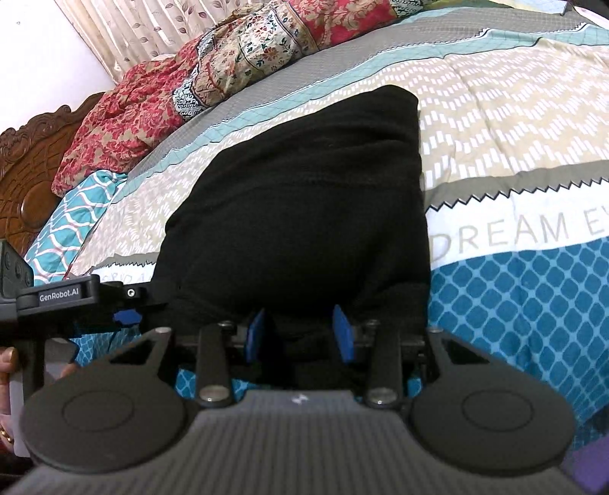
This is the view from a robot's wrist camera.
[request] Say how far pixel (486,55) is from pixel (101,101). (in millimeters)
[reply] 1416 millimeters
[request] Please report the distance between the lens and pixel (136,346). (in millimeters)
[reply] 72 millimeters
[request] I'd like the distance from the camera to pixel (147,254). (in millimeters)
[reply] 347 millimeters
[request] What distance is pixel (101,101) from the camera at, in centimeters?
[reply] 95.7 centimeters
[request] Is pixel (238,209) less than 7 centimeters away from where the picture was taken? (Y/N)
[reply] N
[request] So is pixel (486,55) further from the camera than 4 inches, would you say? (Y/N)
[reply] Y
